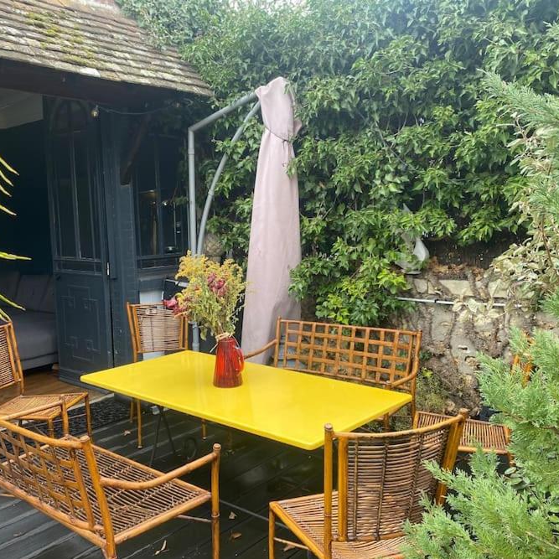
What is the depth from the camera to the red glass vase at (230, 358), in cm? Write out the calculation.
Edge pixels: (231, 335), (226, 388)
Real span across the view ~ 27.6 cm
Apparent span = sqrt((231 - 226)**2 + (388 - 335)**2) = 53 px
Focal length ~ 550 px
Depth = focal length * real span / apparent span = 550 * 27.6 / 53 = 286.4 cm
